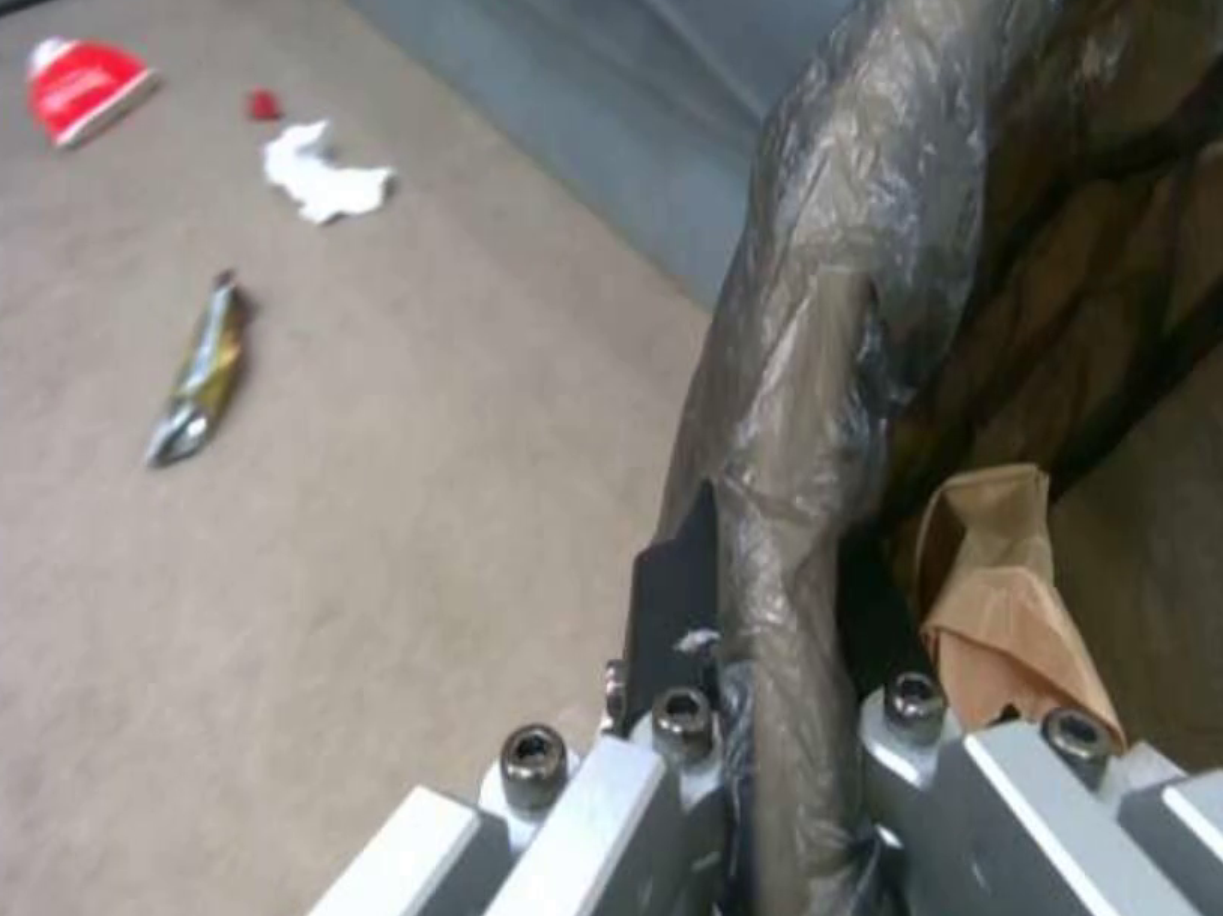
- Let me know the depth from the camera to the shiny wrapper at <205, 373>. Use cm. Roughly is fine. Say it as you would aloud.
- seventy-four centimetres
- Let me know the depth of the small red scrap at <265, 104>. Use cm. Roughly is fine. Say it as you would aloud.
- one hundred seven centimetres
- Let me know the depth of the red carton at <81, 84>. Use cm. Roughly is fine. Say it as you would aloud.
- one hundred five centimetres
